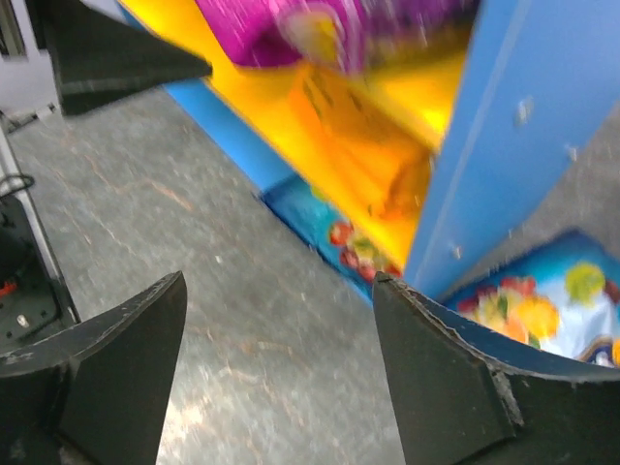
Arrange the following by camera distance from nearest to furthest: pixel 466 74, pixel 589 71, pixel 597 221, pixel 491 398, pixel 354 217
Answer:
pixel 491 398 < pixel 466 74 < pixel 589 71 < pixel 354 217 < pixel 597 221

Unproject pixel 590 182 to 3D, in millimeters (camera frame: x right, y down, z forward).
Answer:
(308, -55, 479)

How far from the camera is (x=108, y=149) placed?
1.827 ft

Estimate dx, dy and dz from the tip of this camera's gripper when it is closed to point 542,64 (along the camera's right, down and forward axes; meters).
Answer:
(0.098, -0.080, 0.012)

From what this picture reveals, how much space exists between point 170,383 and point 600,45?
0.220 m

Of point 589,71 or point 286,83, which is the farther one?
point 286,83

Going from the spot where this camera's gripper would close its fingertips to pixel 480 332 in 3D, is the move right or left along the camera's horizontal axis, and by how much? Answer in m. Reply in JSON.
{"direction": "right", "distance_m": 0.048}

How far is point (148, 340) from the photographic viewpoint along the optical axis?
104 mm

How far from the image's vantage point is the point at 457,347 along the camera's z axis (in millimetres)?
83

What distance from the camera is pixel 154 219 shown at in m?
0.494

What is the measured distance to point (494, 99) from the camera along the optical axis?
15.5 cm

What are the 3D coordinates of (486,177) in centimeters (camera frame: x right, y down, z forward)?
(9.0, -2.8, 22.0)

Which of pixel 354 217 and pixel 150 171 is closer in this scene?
pixel 354 217

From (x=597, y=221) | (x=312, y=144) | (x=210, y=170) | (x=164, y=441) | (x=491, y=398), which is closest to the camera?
(x=491, y=398)

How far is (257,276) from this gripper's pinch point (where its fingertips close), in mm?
305

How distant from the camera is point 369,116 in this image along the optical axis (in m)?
0.292

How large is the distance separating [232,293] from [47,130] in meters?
0.397

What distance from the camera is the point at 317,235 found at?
419 millimetres

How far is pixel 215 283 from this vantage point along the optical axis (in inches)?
17.65

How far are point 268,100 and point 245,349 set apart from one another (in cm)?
23.9

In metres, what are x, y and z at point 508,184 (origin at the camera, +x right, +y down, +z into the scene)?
(0.119, -0.029, 0.261)

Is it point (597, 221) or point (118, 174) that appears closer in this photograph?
point (597, 221)

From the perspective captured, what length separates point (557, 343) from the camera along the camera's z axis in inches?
13.70

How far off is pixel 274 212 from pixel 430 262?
0.212 metres

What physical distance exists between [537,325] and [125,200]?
18.22 inches

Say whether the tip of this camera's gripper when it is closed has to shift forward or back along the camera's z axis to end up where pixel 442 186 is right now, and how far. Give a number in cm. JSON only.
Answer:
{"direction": "forward", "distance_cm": 5.2}

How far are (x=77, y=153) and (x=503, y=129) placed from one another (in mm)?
556
